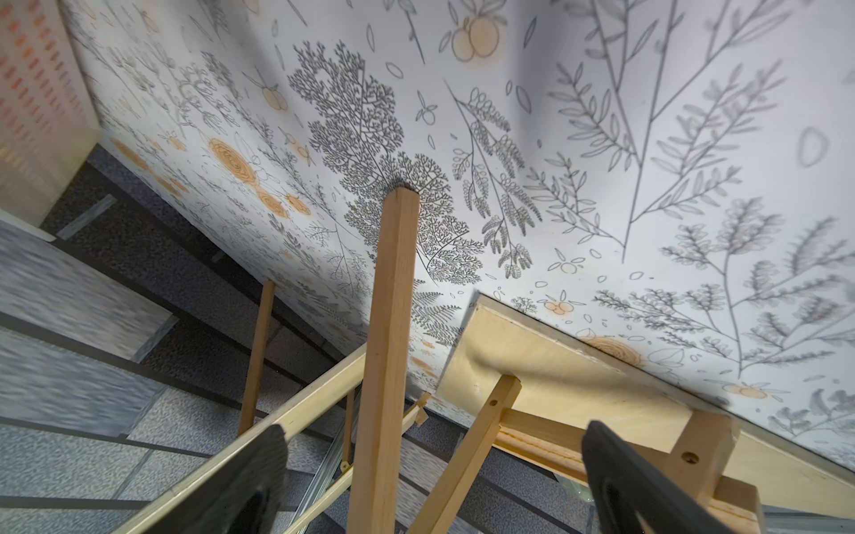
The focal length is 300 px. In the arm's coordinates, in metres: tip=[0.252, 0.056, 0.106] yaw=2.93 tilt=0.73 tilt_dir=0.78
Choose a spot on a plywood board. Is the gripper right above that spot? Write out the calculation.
Plywood board: pixel (580, 386)
Going straight down, the gripper lands at: (528, 206)
Error right in the picture ≈ 0.093 m
Error up in the picture ≈ -0.157 m
Picture right, in the arm's axes = (cos(yaw), sin(yaw)) = (cos(2.93), sin(2.93)) = (-0.978, 0.210)
Picture up, in the arm's axes = (-sin(yaw), cos(yaw)) = (-0.210, -0.978)
Move = error right × picture right + error up × picture up = 0.093 × (-0.978, 0.210) + (-0.157) × (-0.210, -0.978) = (-0.058, 0.173) m
Goal = tip + move = (0.252, 0.056) + (-0.058, 0.173) = (0.194, 0.229) m
Distance to move = √((-0.058)² + 0.173²) = 0.182 m
Lined up (within 0.02 m)? 0.182 ≥ 0.02, so no
